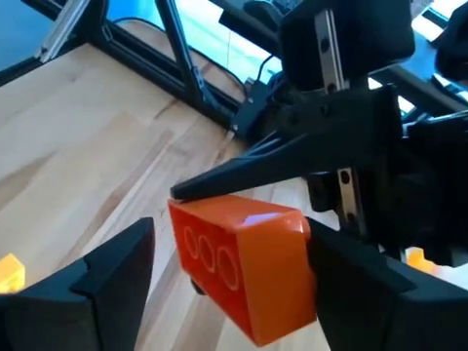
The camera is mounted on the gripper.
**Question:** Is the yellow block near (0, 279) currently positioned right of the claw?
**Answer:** No.

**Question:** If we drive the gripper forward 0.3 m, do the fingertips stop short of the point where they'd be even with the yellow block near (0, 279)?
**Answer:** No.

